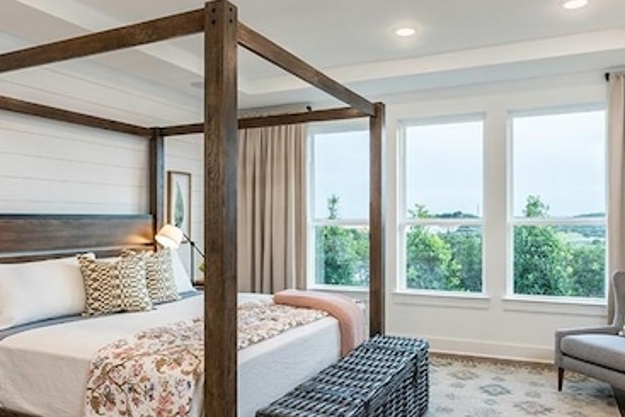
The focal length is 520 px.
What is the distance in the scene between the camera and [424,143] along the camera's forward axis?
524 cm

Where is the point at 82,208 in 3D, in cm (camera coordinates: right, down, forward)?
(-180, 1, 418)

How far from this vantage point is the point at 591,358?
11.5 feet

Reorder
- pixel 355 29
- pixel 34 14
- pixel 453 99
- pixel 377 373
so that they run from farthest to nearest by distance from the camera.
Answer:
1. pixel 453 99
2. pixel 355 29
3. pixel 34 14
4. pixel 377 373

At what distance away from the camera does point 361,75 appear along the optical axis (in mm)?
4751

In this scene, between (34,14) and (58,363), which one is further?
(34,14)

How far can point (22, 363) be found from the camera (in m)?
2.54

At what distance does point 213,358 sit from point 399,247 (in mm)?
3526

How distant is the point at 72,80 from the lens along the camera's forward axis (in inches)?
162

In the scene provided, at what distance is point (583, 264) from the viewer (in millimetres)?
4579

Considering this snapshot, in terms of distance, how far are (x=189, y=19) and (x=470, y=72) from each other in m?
3.01

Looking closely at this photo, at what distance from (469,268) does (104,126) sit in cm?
349

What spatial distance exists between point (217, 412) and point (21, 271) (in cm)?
186

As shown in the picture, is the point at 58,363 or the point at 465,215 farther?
the point at 465,215

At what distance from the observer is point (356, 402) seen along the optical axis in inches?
89.8

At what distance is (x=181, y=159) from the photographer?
206 inches

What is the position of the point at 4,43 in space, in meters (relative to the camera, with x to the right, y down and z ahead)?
(-2.04, -1.09, 3.60)

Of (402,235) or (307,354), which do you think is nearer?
(307,354)

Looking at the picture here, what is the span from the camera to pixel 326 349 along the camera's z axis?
9.95 feet

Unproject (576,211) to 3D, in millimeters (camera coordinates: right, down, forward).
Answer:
(2377, 35, 4617)

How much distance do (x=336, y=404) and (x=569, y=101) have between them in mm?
3617

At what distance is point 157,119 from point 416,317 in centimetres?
313

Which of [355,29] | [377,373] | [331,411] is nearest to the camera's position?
[331,411]
